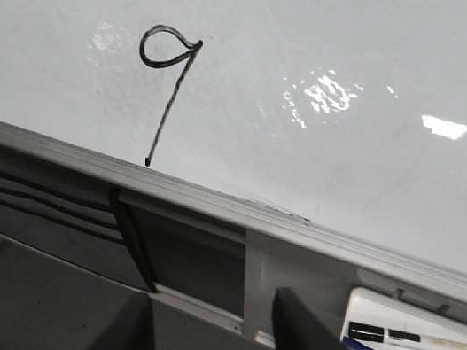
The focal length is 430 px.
The axial distance from the jaws to the large glossy white-grey whiteboard seen at (338,114) is 18.5 cm.
The lateral correction needed for the marker seen at (359,331) is to the right.
The approach depth from the fingertips to the marker seen at (359,331) is about 25.0 cm.
In the end effector's frame, the large glossy white-grey whiteboard seen at (338,114)'s up/down displacement from the approach line is 2.5 cm up.
For the jaws to point directly at the marker seen at (359,331), the camera frame direction is down.
